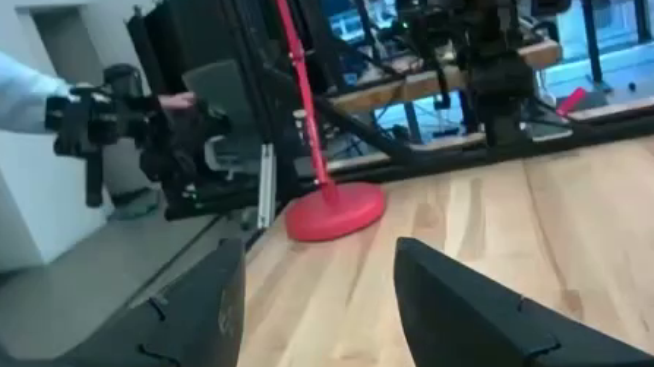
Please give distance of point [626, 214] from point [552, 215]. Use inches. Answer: 2.6 inches.
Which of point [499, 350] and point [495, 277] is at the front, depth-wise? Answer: Point [499, 350].
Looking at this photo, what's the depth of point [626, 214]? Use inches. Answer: 19.4 inches.
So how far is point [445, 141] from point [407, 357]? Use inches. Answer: 17.9 inches.
